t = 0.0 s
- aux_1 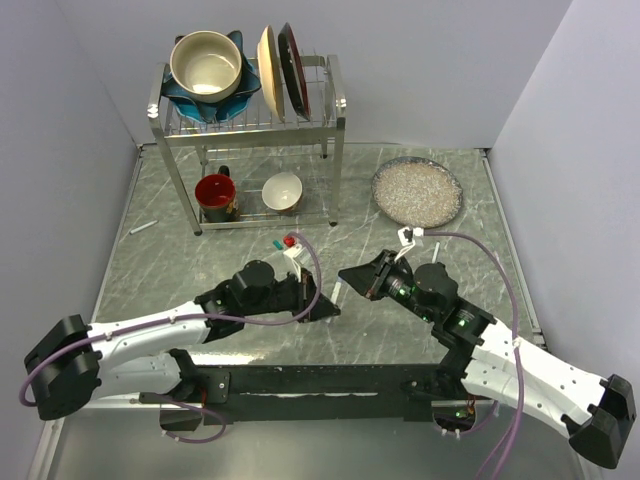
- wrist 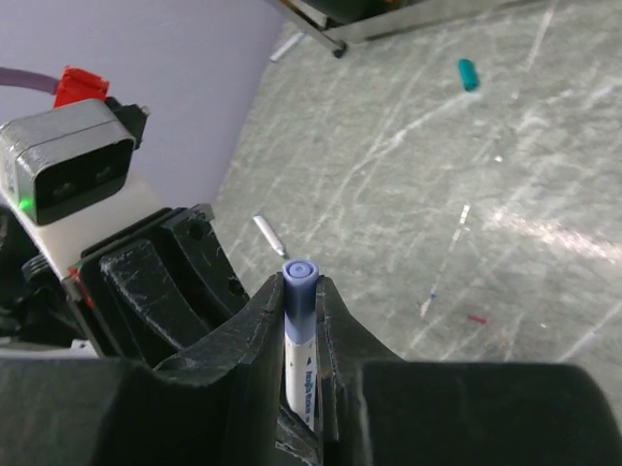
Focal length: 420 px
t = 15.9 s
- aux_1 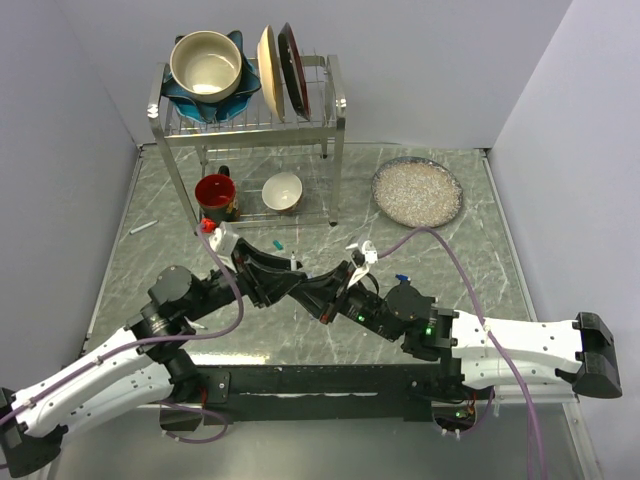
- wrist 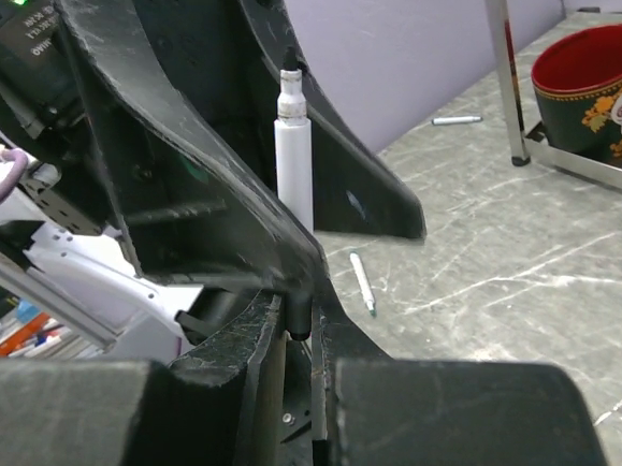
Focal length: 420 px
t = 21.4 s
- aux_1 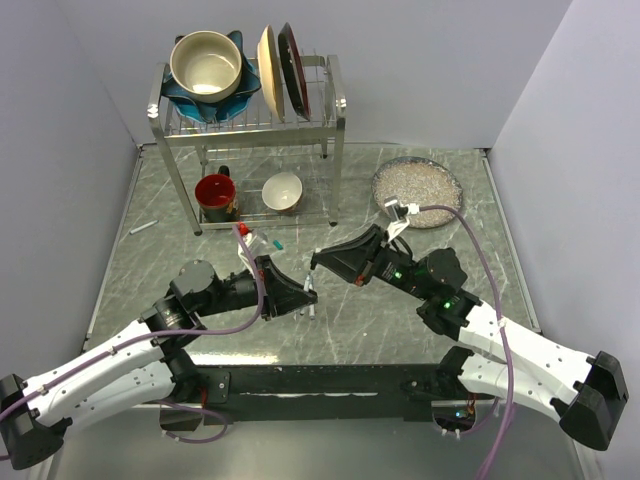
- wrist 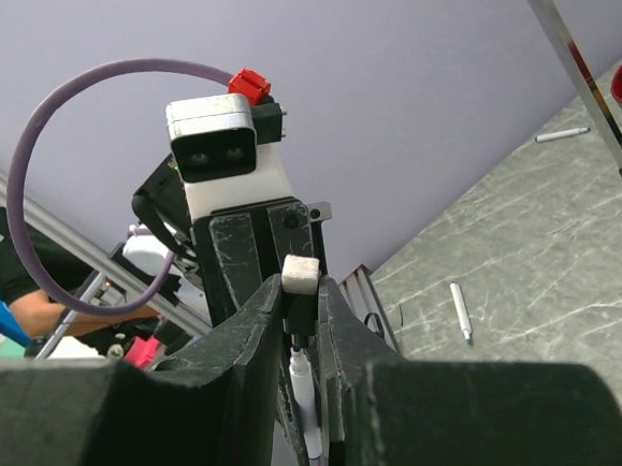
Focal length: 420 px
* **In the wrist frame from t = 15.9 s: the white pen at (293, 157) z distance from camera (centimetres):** 11.0
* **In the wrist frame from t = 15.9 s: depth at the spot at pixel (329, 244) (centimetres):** 63.1
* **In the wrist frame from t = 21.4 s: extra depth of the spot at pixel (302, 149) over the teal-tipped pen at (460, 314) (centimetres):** 16.4
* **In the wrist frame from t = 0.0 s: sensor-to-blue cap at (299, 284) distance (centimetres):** 13.7
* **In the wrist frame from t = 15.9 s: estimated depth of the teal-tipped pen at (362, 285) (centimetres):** 53.9
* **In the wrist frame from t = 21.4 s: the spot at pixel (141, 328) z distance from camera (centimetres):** 140.2
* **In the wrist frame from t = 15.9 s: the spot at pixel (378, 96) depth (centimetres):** 71.8
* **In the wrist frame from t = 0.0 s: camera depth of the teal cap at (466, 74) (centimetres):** 38.0
